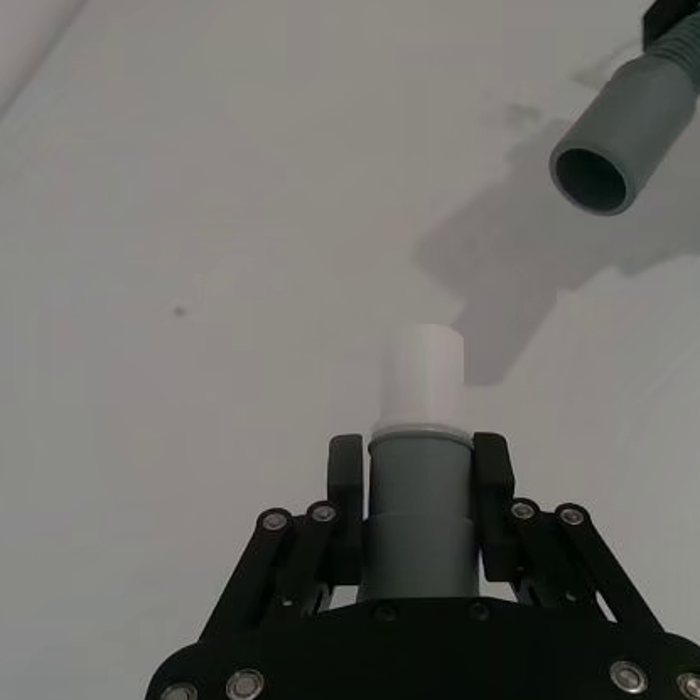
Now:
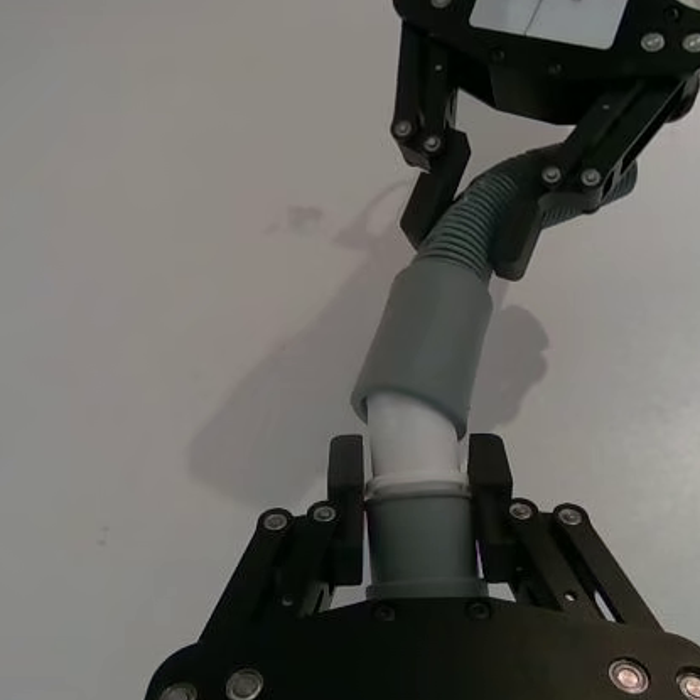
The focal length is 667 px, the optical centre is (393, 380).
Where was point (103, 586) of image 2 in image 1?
[293, 426]
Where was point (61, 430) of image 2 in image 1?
[274, 283]
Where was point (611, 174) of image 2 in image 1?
moved
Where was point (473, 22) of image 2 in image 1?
out of view
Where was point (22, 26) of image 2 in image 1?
out of view
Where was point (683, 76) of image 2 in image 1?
out of view
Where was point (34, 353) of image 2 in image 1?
[260, 210]
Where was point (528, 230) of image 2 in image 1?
moved
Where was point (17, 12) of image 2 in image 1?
out of view
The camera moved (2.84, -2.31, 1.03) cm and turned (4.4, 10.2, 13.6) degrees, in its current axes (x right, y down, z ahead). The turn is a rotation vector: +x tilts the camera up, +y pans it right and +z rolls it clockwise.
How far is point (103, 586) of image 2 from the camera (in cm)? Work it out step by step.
Match in image 1: (293, 426)
Lens distortion: small
Corrected for the turn = (293, 426) rotated by (-4.4, -10.2, -13.6) degrees = (187, 519)
Disparity in x = 187 - 103 = 84 px
Pixels from centre = 187 - 393 = -206 px
Depth = (focal length × move right - pixels from centre × move ahead) / disparity = (667 × 2.84 - (-206) × 1.03) / 84 = (1894.28 - (-212.18)) / 84 = 2106.46 / 84 = 25.1 cm
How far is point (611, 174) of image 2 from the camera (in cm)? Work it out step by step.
Match in image 1: it moved, so can't triangulate
Depth ≈ 17.6 cm
